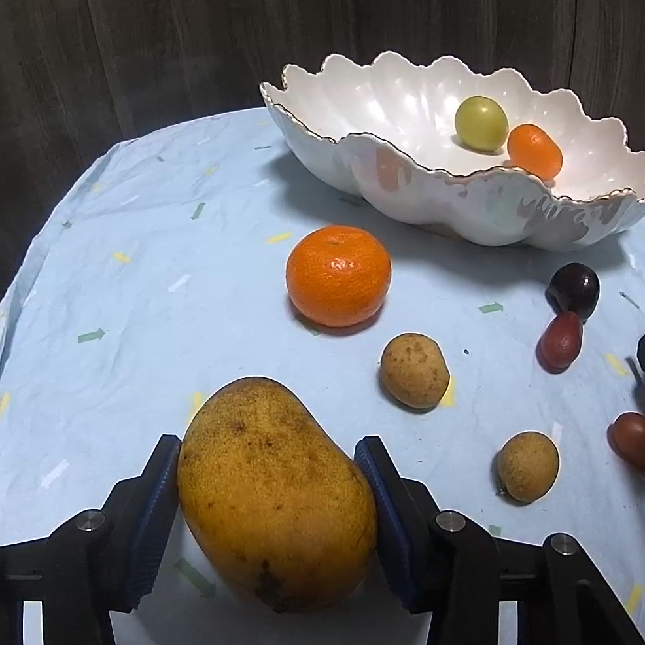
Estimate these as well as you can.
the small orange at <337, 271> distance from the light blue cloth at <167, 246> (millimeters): 115
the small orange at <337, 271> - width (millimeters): 44
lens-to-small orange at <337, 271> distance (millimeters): 155
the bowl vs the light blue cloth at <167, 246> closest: bowl
